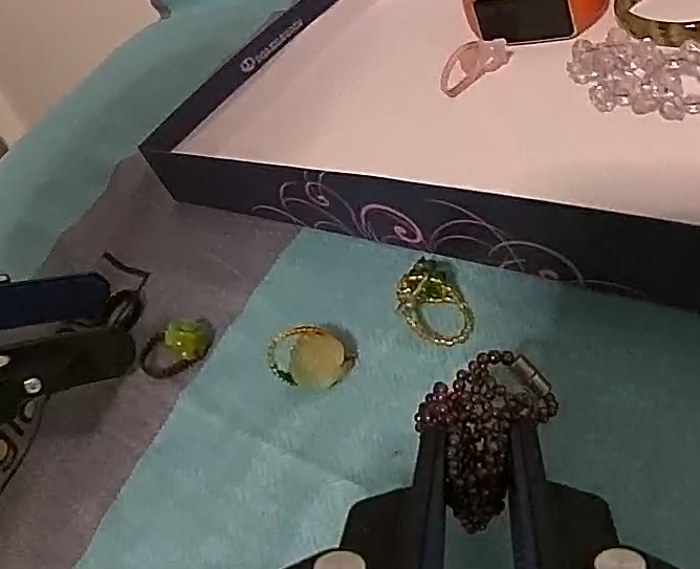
Prompt: what depth is pixel x=605, y=480 at
a. 0.13 m b. 0.22 m
Response: a

Prompt: Pixel x=309, y=35 is how far from the camera?
a. 0.18 m b. 0.10 m c. 0.33 m
Response: c

Prompt: Please estimate how far pixel x=605, y=480 lies from pixel x=127, y=147.
a. 0.33 m b. 0.24 m c. 0.17 m
Response: a

Prompt: How distant is pixel x=611, y=496 from pixel x=280, y=255?
a. 0.10 m b. 0.14 m c. 0.29 m d. 0.20 m
Response: b

Prompt: what's the real distance pixel x=620, y=465 to pixel x=606, y=385
a. 0.01 m b. 0.07 m c. 0.04 m d. 0.02 m
Response: d

Prompt: Is pixel x=606, y=385 nearer to the point the photo was taken from than pixel x=127, y=147?
a. Yes b. No
Response: a

Prompt: How far from the camera would you say pixel x=280, y=255 is?
a. 0.12 m b. 0.23 m
Response: b

